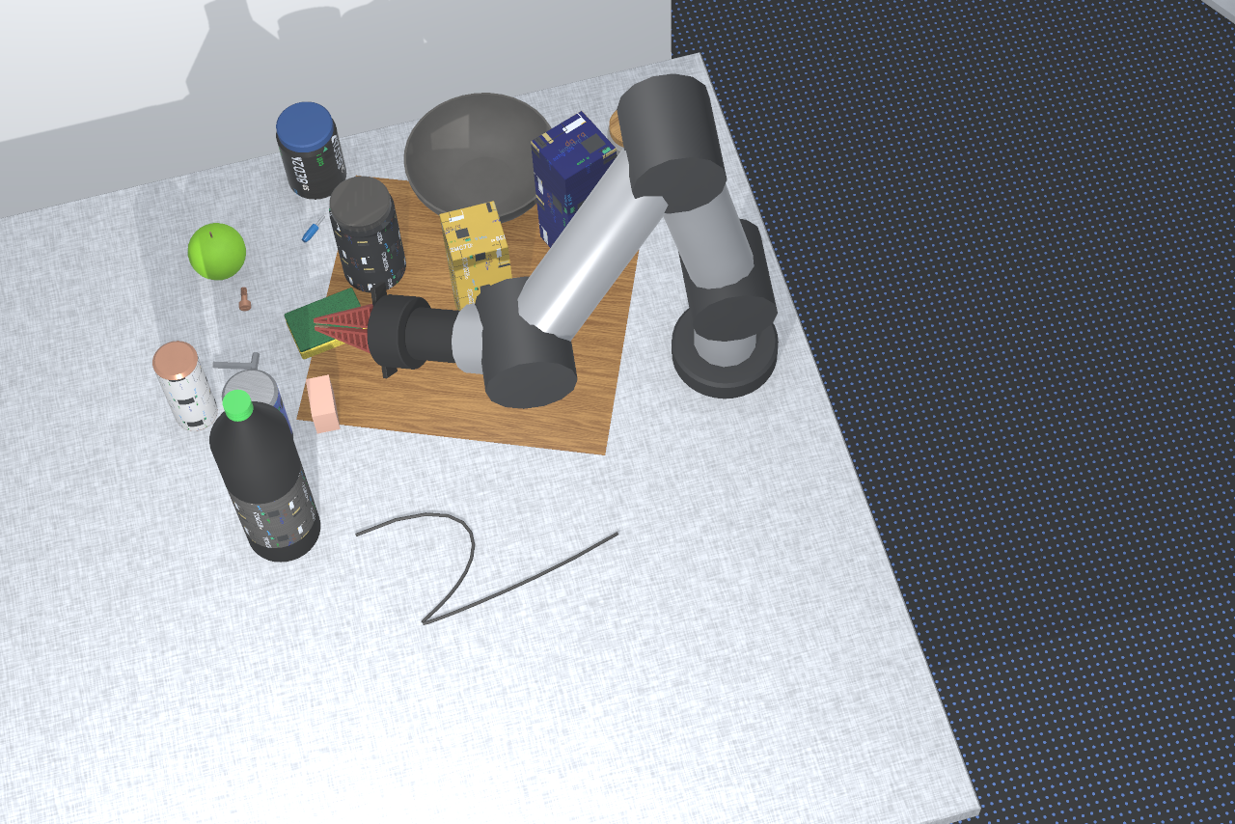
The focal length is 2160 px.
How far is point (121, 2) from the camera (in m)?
2.761
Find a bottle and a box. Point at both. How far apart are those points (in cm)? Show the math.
Bottle: at (264, 478), depth ≈ 235.4 cm
Box: at (475, 251), depth ≈ 250.2 cm
Gap in the image plane ≈ 33.9 cm
Depth gap = 250.2 - 235.4 = 14.8 cm
Straight-line distance = √(gap in the image plane² + depth gap²) = √(33.9² + 14.8²) = 37.0 cm
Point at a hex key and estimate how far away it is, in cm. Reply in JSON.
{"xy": [239, 365], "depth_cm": 265.9}
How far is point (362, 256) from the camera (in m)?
2.633
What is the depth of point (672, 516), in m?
2.554
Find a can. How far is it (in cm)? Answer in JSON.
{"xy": [185, 385], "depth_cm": 252.7}
